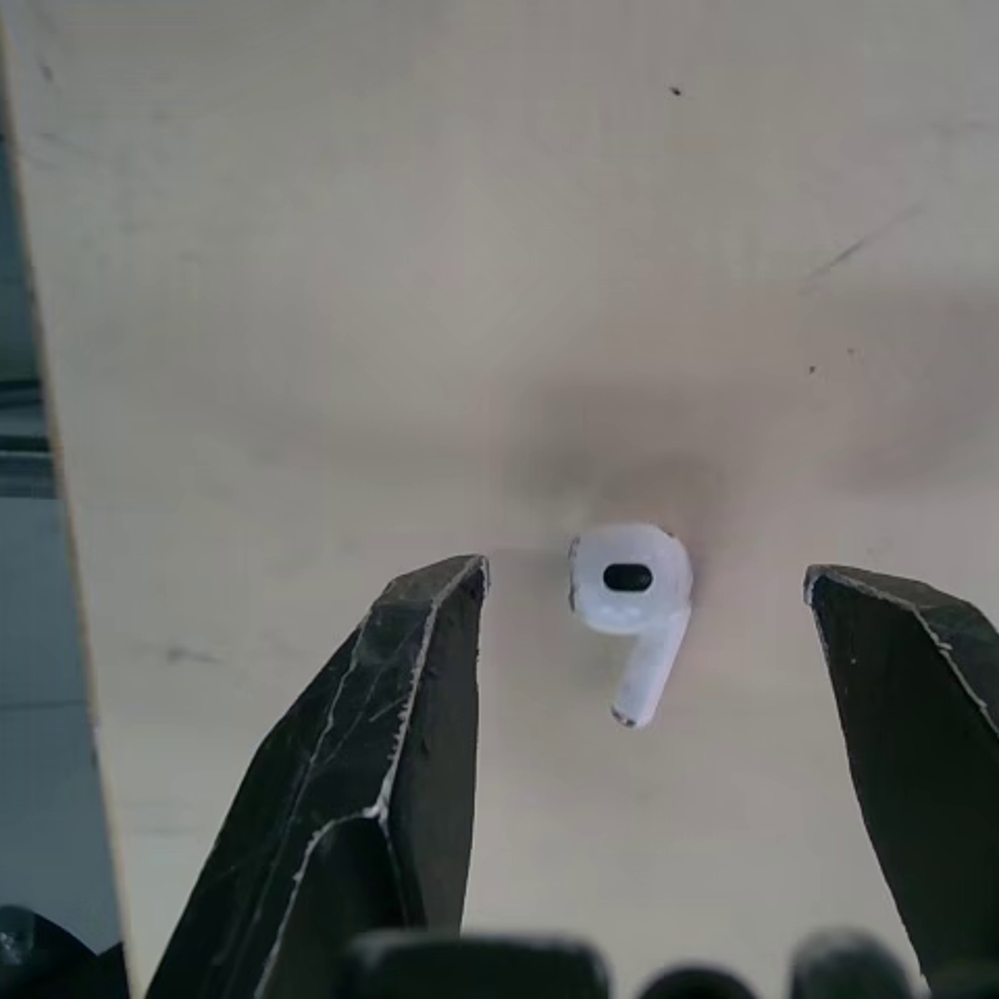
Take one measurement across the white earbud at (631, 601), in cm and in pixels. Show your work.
Actual span ≈ 2.9 cm
Opposite edges: (631, 523), (631, 727)
Apparent span = 727 - 523 = 204 px
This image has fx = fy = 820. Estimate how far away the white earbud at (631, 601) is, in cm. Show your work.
Distance from the camera = focal length · actual span / apparent span = 820 · 2.9 / 204 = 11.7 cm
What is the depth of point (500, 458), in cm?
10.6
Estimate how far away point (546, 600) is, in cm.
11.0
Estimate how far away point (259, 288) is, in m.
0.099
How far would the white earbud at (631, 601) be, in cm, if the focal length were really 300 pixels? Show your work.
Distance from the camera = focal length · actual span / apparent span = 300 · 2.9 / 204 = 4.3 cm
